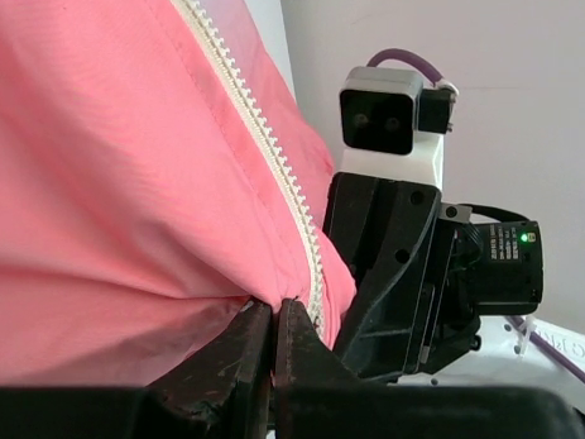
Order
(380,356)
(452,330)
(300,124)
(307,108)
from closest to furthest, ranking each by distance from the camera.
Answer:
(380,356)
(452,330)
(300,124)
(307,108)

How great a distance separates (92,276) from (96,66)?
2.26 inches

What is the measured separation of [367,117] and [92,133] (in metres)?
0.180

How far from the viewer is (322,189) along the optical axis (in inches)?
26.92

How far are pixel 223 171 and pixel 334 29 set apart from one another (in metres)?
0.705

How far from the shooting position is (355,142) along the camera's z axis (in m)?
0.294

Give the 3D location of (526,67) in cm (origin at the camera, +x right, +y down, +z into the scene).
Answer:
(31.6, -20.4, 67.8)

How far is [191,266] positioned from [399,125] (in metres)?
0.176

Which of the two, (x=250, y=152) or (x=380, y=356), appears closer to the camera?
(x=250, y=152)

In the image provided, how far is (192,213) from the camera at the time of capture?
133 mm

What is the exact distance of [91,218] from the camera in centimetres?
14.2

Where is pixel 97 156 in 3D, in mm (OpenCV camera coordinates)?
(-52, -17, 133)

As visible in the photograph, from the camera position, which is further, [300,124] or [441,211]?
[300,124]

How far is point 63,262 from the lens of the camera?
0.143m

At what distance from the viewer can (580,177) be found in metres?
0.665

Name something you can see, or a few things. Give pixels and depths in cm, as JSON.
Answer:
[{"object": "zipper", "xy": [252, 122], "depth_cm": 14.3}]

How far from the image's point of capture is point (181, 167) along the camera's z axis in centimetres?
13.5

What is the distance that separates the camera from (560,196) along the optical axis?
0.677m
